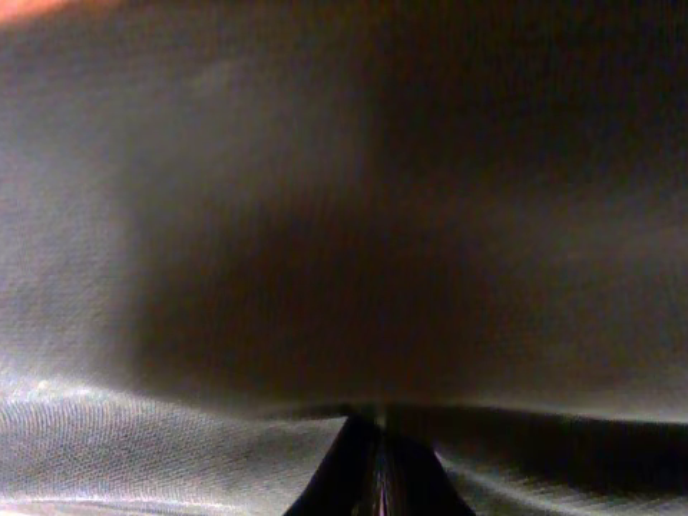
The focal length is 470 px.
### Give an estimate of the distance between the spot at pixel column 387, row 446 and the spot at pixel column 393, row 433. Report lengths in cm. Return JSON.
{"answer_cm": 0.4}

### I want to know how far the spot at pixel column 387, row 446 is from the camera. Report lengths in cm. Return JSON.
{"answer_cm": 7.3}

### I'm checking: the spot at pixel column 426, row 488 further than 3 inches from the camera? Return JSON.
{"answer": false}

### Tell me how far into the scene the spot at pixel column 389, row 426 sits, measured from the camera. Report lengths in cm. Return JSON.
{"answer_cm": 8.1}

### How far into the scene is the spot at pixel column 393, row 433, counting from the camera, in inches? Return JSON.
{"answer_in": 3.1}

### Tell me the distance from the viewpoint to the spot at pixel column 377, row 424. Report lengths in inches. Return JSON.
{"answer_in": 3.2}

